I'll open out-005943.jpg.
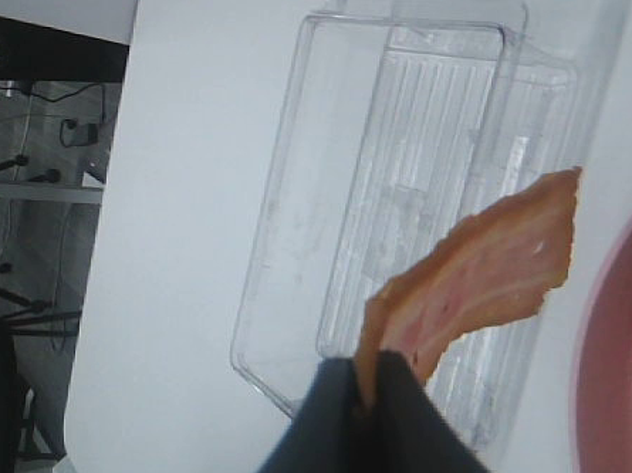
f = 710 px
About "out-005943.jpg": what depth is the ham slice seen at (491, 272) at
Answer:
About 128 mm.
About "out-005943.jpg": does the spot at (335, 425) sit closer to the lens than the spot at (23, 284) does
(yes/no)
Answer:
Yes.
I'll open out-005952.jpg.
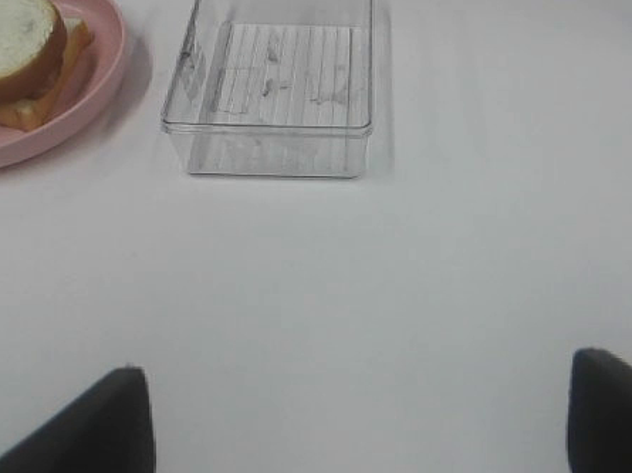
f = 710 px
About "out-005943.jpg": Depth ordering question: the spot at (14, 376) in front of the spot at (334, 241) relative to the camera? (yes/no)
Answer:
No.
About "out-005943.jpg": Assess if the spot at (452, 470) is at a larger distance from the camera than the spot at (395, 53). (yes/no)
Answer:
No.
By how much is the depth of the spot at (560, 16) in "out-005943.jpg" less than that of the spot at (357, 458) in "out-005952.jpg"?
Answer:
69 mm.
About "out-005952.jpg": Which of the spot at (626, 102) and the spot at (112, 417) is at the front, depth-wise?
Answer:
The spot at (112, 417).
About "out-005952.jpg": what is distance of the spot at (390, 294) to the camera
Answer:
About 417 mm.
